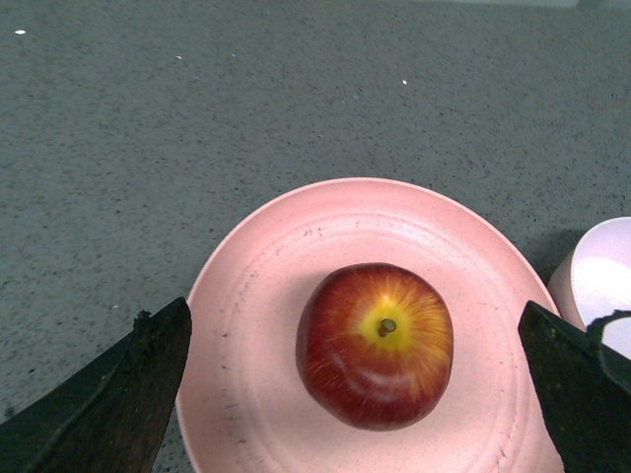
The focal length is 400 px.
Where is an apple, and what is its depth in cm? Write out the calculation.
Location: (376, 337)
Edge pixels: (374, 262), (374, 430)
Span in the image = 430 - 262 = 168 px
Real span ≈ 7.5 cm
Depth = focal length * real span / span in the image = 400 * 7.5 / 168 = 17.9 cm
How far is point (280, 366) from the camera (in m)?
0.228
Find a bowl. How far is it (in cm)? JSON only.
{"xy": [590, 285], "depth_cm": 27.4}
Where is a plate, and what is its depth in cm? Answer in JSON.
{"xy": [248, 416], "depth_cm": 21.4}
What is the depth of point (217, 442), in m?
0.198
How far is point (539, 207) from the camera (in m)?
0.309
